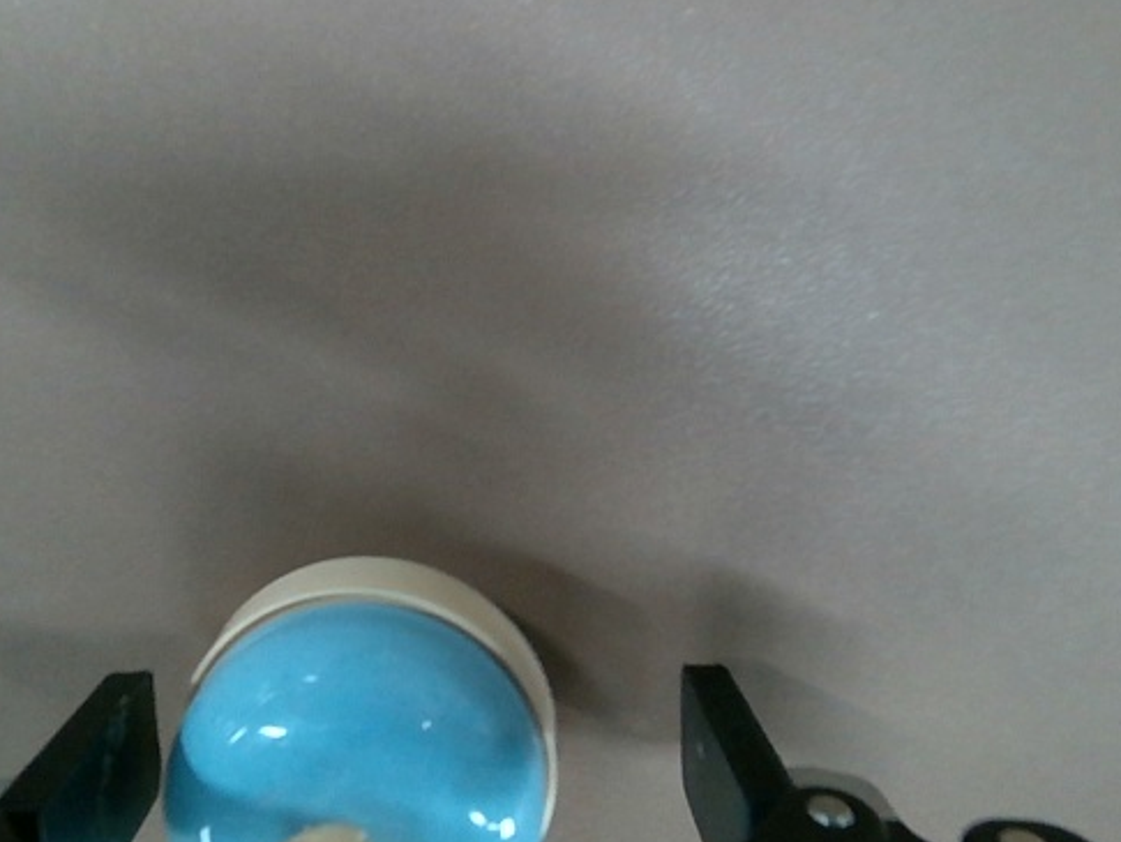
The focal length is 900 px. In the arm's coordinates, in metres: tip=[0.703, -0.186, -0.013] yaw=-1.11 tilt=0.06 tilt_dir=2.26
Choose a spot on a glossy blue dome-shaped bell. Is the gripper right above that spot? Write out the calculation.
Glossy blue dome-shaped bell: at (363, 760)
Going straight down, the gripper lands at: (419, 683)
Gap right in the picture ≈ -0.003 m
Gap up in the picture ≈ 0.013 m (measured in the arm's xy plane; from this camera angle, the point appears below the landing spot)
Picture right, in the arm's axes = (cos(yaw), sin(yaw)) = (cos(-1.11), sin(-1.11)) = (0.445, -0.896)
Picture up, in the arm's axes = (-sin(yaw), cos(yaw)) = (0.896, 0.445)
Move = gap right × picture right + gap up × picture up = -0.003 × (0.445, -0.896) + 0.013 × (0.896, 0.445) = (0.010, 0.008) m
Goal = tip + move = (0.703, -0.186) + (0.010, 0.008) = (0.713, -0.178) m
Distance to move = √(0.010² + 0.008²) = 0.013 m
Lined up (within 0.02 m)? 0.013 < 0.02, so yes
